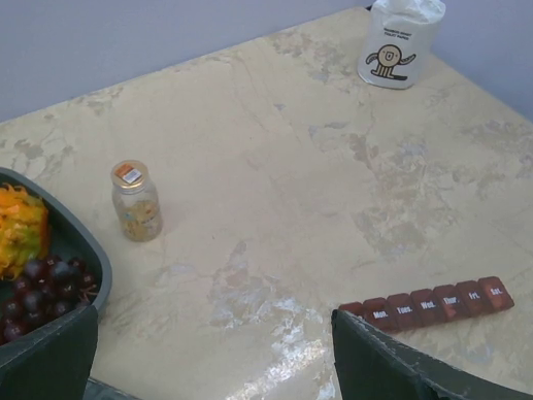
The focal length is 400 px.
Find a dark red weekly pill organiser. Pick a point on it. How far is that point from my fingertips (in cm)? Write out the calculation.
Where the fingertips would meet: pixel (213, 317), depth ≈ 14.8 cm
Dark red weekly pill organiser: pixel (466, 299), depth ≈ 44.3 cm
Ahead = object depth − fingertip depth = 44.3 − 14.8 = 29.5 cm
Right of the fingertips ≈ 26.5 cm
Down from the fingertips ≈ 3.0 cm
Straight-line distance = √(ahead² + right² + down²) = √(29.5² + 26.5² + 3.0²) = 39.8 cm
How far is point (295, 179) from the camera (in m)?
0.557
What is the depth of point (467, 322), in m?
0.454
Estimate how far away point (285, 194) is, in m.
0.542
